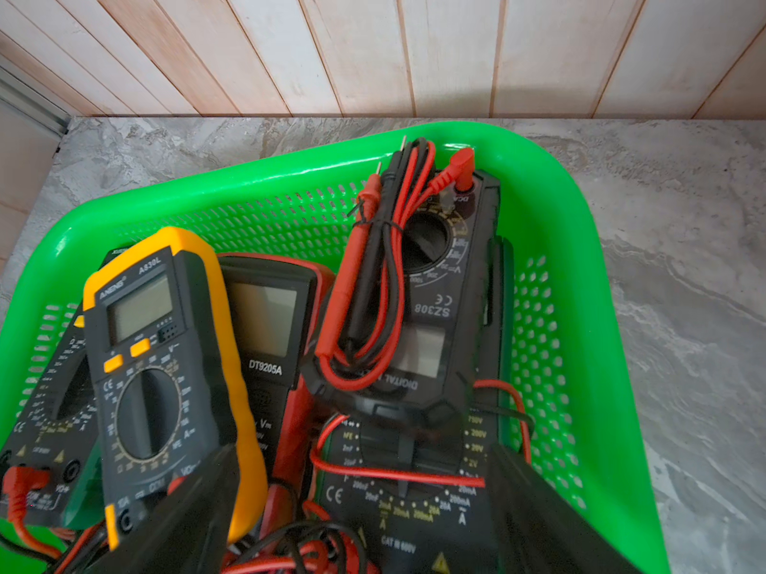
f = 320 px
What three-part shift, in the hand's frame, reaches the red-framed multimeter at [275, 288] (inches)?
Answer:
left by 2.1, up by 0.1, forward by 4.0
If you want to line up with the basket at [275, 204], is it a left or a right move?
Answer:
left
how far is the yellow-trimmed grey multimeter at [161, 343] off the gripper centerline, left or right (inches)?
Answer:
left by 3.8
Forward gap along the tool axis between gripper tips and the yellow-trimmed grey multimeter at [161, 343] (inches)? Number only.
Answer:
2.3
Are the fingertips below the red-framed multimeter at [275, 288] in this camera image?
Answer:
yes
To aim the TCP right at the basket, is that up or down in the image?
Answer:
up
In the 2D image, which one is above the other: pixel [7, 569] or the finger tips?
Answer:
the finger tips
